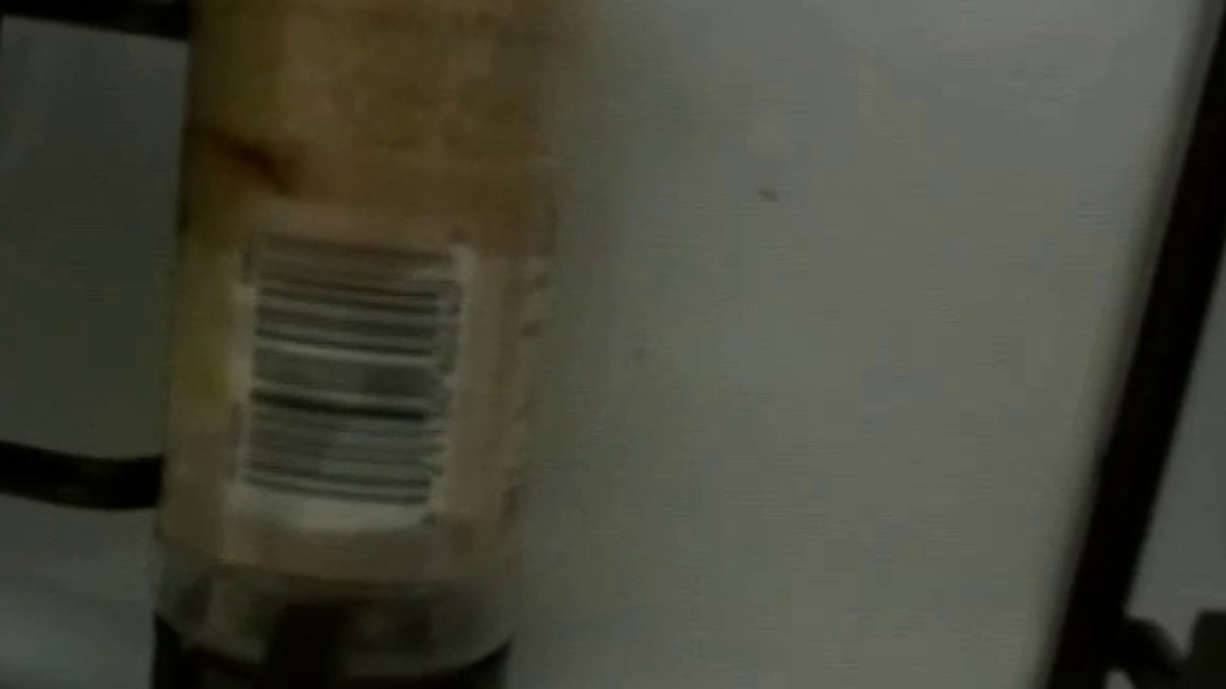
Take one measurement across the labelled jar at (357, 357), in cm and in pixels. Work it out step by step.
True size ~ 4.2 cm
Edges: (170, 336), (529, 378)
Apparent size = sqrt((529 - 170)**2 + (378 - 336)**2) = 361 px
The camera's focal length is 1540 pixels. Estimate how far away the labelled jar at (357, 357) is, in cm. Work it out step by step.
Distance from the camera = focal length * true size / apparent size = 1540 * 4.2 / 361 = 17.9 cm
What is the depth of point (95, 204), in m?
0.23
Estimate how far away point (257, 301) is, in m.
0.17
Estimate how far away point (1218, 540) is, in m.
0.20
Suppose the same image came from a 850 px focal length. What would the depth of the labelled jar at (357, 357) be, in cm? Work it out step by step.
Distance from the camera = focal length * true size / apparent size = 850 * 4.2 / 361 = 9.9 cm
